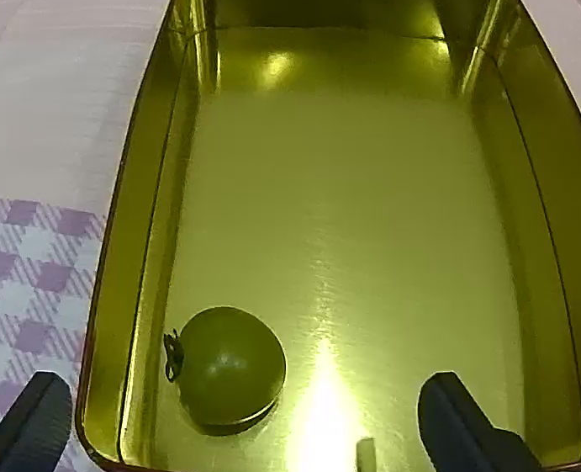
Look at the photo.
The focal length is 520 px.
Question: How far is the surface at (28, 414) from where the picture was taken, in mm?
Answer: 80 millimetres

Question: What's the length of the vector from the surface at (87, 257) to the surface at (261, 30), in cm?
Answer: 15.7 centimetres

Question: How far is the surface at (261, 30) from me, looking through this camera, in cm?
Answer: 27.1 centimetres

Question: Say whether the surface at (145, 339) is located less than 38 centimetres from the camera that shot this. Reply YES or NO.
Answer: YES

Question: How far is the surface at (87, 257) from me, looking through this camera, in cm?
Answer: 20.0 centimetres

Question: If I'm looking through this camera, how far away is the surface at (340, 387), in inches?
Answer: 7.0 inches

